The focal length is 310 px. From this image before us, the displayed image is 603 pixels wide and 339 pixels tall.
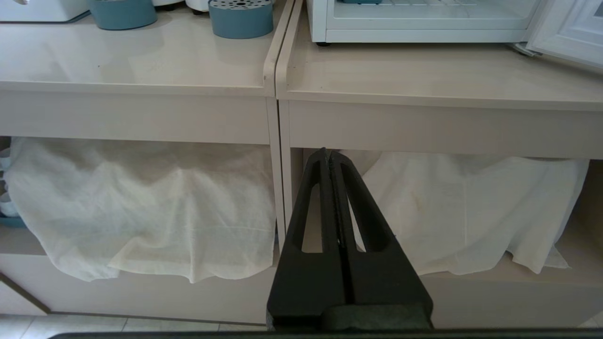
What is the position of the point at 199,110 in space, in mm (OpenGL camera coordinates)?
(-151, 90, -449)

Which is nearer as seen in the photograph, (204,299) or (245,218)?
(245,218)

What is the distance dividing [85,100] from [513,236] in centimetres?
91.3

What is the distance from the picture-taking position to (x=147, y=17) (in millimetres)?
608

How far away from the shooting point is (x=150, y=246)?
2.513 ft

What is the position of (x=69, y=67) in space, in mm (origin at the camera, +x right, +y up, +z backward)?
(-355, 159, -467)

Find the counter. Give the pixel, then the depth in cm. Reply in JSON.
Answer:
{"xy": [400, 76], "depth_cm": 44.9}

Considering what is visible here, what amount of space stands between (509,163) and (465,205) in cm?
12.5

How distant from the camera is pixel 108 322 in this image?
103.1 cm

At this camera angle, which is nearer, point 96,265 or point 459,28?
point 459,28

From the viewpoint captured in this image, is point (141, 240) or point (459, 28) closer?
point (459, 28)

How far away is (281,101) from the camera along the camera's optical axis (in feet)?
1.425

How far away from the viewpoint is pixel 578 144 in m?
0.451

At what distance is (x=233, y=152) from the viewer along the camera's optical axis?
0.739m

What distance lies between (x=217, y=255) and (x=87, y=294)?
1.651ft

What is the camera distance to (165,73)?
45.2cm

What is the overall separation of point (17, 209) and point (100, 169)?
0.256 m

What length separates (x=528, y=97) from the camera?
40.9cm
